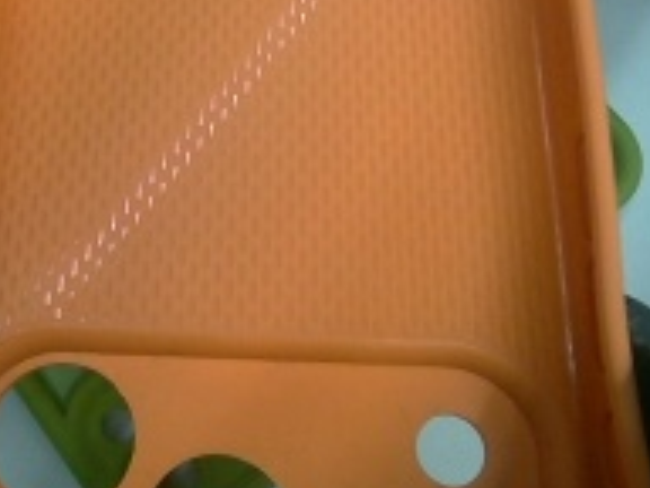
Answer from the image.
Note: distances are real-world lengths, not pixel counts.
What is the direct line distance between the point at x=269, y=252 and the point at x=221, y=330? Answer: Roughly 1.0 centimetres.
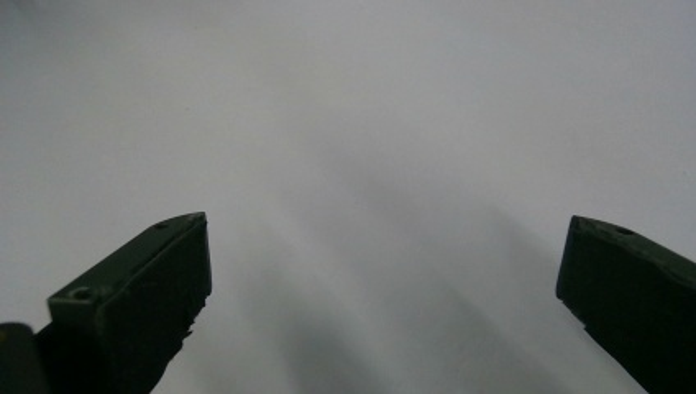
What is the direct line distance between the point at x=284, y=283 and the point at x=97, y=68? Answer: Roughly 17.5 centimetres.
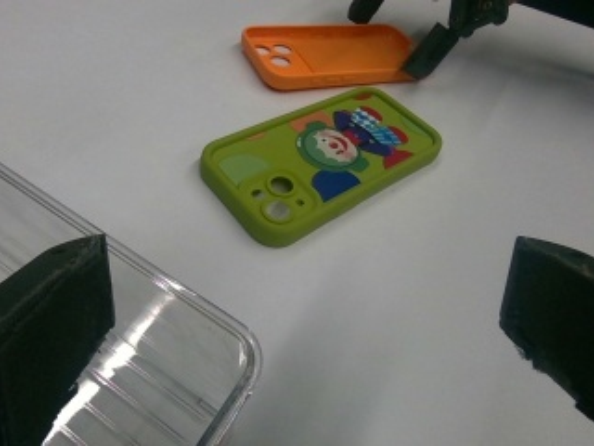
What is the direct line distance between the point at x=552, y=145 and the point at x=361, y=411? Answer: Roughly 26.3 centimetres.
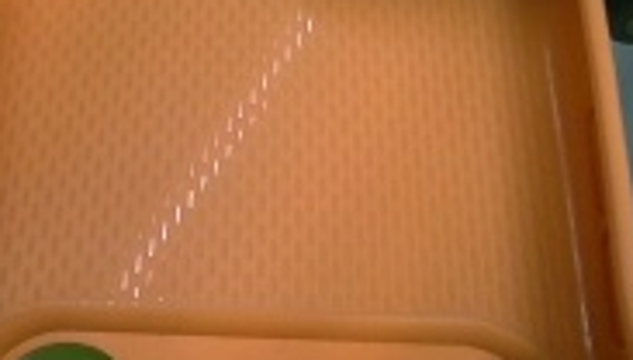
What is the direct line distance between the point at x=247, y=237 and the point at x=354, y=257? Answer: Roughly 1.2 centimetres.
